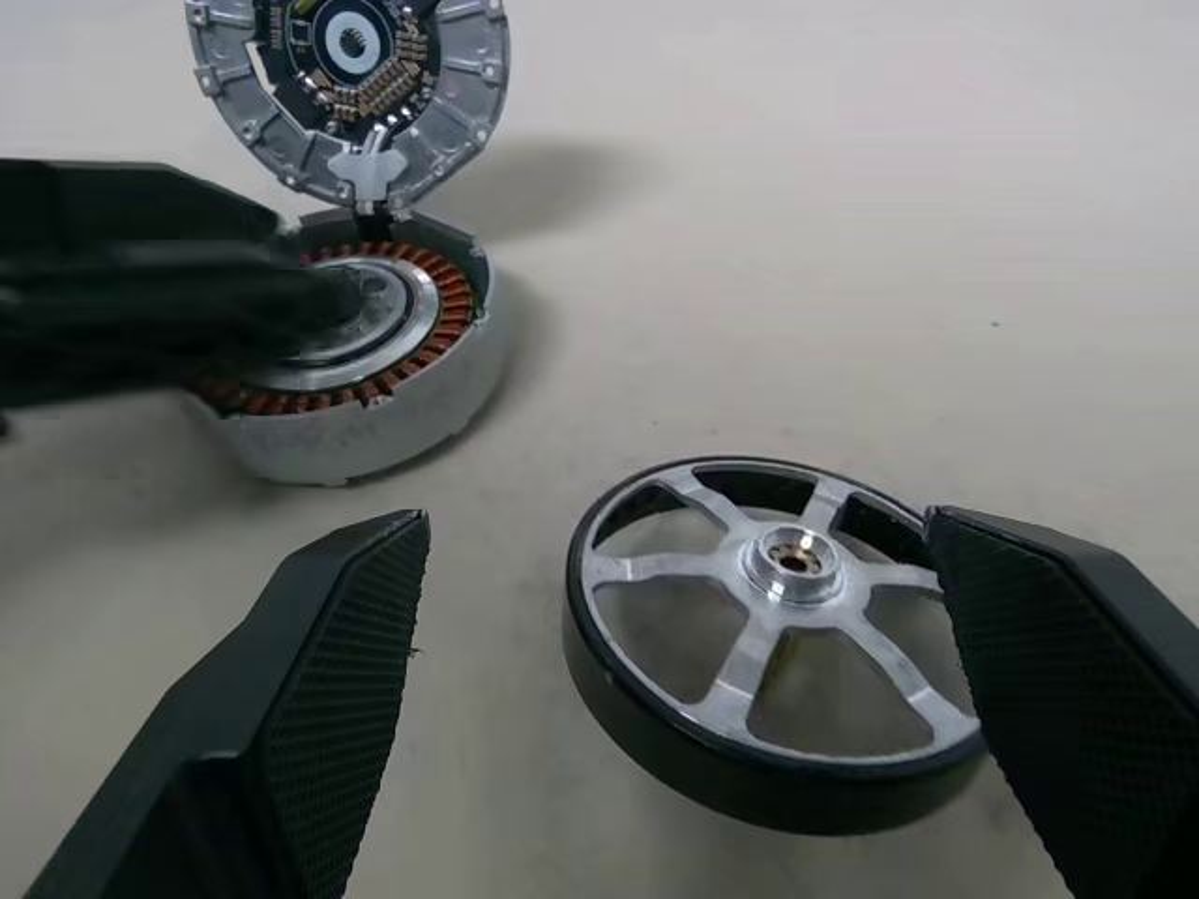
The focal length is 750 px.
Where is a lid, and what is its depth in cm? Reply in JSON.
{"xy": [364, 102], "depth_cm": 22.2}
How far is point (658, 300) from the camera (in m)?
0.235
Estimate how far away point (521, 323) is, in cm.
23.4
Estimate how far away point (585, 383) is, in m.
0.214
